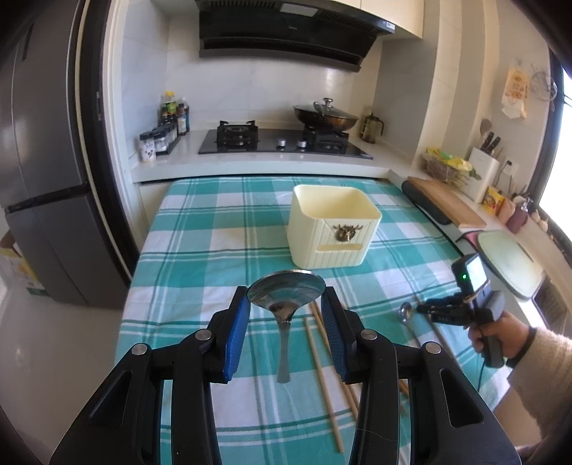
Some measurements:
Question: Say the depth of point (x=355, y=115).
Answer: 1.216 metres

Question: Which of the cream utensil box at (x=333, y=229) or the checked cloth at (x=200, y=229) is the shorter distance from the camera?
Answer: The cream utensil box

Question: Next: point (x=343, y=185) or the large steel spoon at (x=286, y=300), which is closer to the camera?
Answer: The large steel spoon at (x=286, y=300)

Question: Measure how much further back point (x=321, y=98) is relative to point (x=284, y=399).
Answer: 0.875 metres

Question: Along the viewing direction, how far away is point (x=418, y=229)?
Answer: 0.606 metres

Question: Work out which of point (x=463, y=311) and point (x=137, y=186) is closer to the camera.
Answer: Point (x=463, y=311)

Question: How far does the cream utensil box at (x=333, y=229) sit from the checked cloth at (x=200, y=229)?
Answer: 0.312 metres

